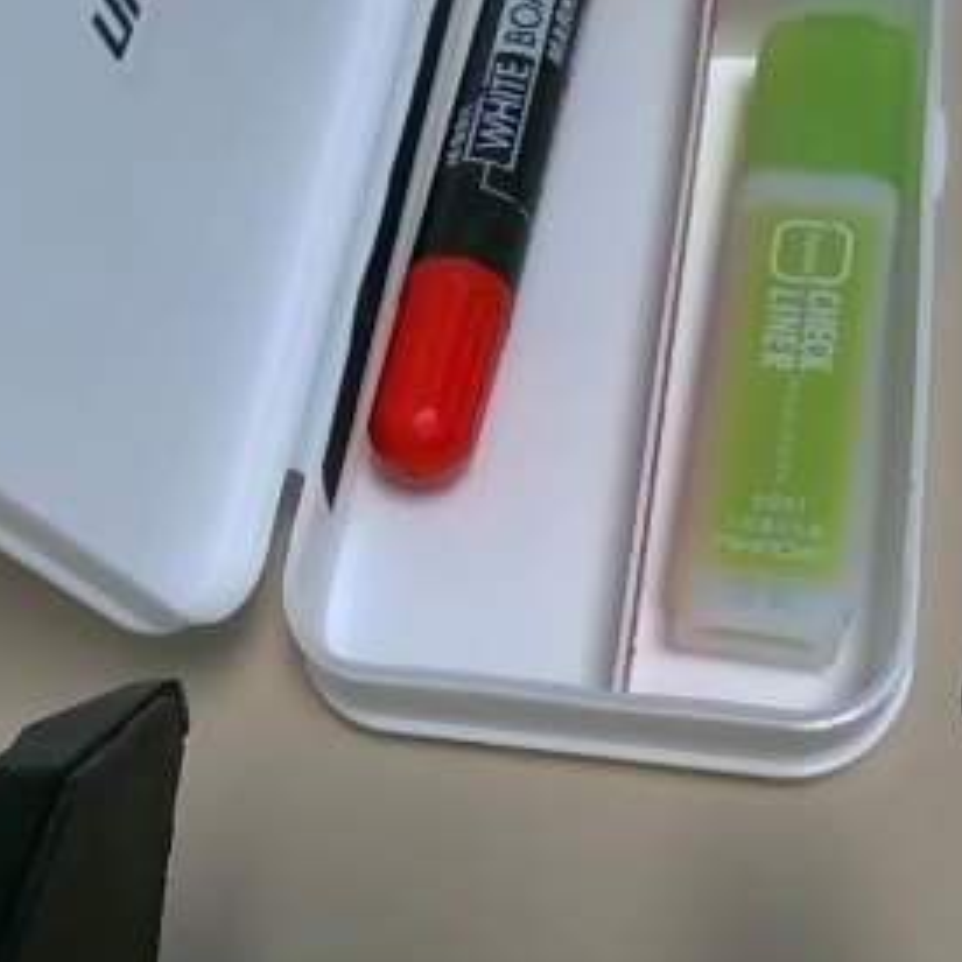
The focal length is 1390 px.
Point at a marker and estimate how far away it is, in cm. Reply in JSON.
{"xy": [474, 246], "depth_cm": 21.3}
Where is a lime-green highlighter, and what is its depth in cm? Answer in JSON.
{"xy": [767, 550], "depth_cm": 19.2}
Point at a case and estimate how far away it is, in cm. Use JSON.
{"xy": [43, 155], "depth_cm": 17.9}
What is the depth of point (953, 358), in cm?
21.2
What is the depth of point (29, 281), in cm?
17.5
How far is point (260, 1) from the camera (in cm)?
21.5
